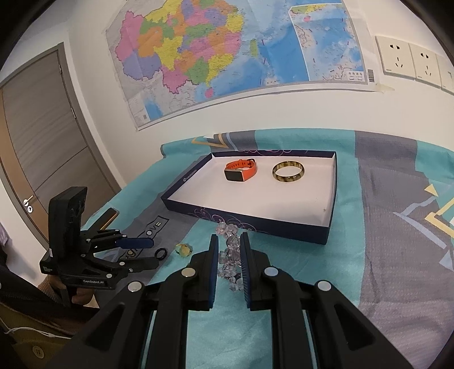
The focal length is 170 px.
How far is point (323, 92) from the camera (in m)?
0.286
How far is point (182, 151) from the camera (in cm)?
61.9
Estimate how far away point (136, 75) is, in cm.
51.2
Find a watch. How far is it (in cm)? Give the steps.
Location: (234, 171)
Edges: (224, 171), (256, 169)
Apparent size = √((256 − 224)² + (171 − 169)²) = 32 px
True size ≈ 6.4 cm
Distance = focal length × true size ÷ apparent size = 170 × 6.4 ÷ 32 = 34.0 cm
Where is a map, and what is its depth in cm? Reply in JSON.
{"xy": [180, 55], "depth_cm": 38.2}
